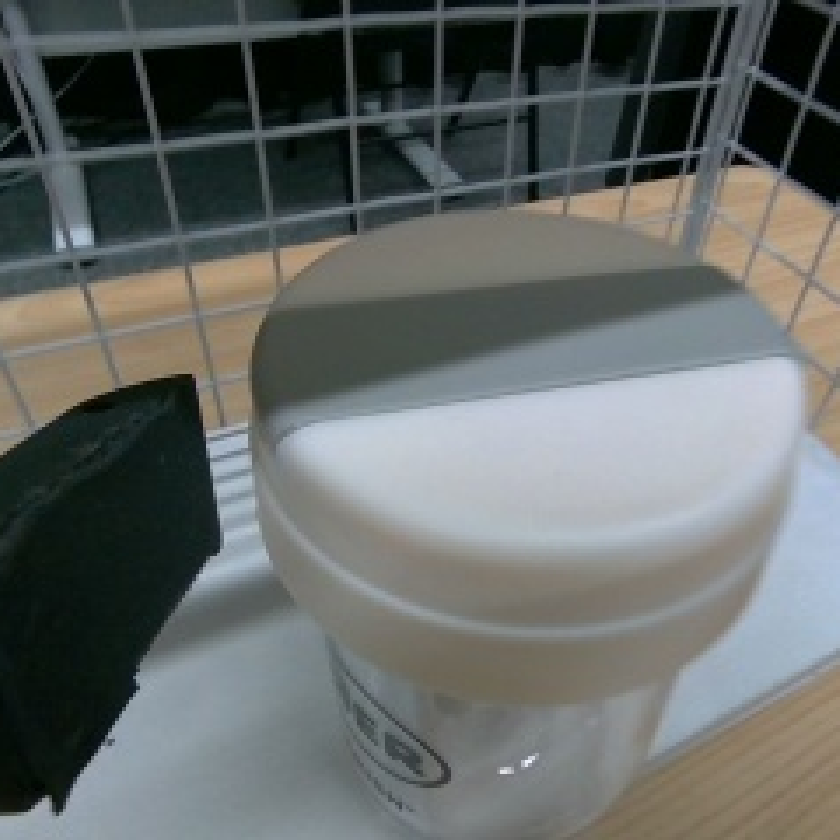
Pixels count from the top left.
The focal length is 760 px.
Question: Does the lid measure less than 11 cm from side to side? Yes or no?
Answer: Yes.

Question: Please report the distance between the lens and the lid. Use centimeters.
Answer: The lid sits about 9.9 cm away.

